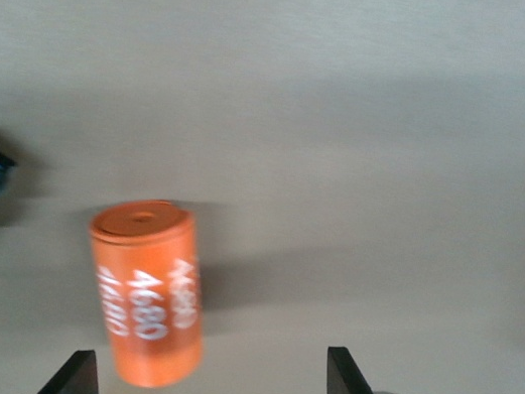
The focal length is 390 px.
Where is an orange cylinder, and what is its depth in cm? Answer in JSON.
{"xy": [145, 238], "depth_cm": 16.4}
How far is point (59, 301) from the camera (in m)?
0.208
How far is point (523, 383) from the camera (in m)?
0.282
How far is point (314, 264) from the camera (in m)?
0.221
